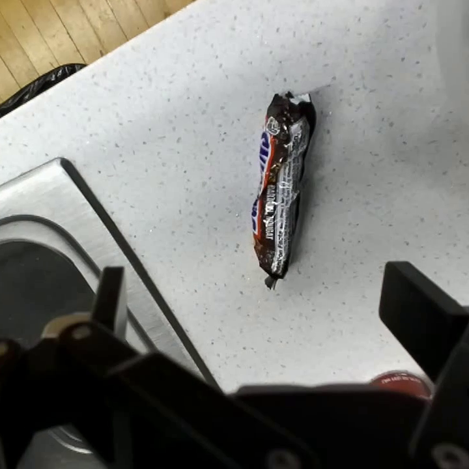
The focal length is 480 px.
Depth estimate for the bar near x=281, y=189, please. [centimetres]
32.4

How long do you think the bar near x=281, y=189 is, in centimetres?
12.1

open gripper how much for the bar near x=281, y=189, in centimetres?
3.0

